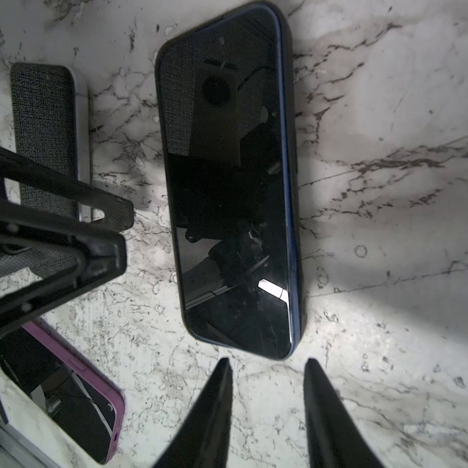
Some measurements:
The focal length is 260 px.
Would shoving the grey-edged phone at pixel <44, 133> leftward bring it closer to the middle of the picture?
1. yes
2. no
2
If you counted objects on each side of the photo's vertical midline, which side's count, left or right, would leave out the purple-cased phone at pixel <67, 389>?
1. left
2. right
2
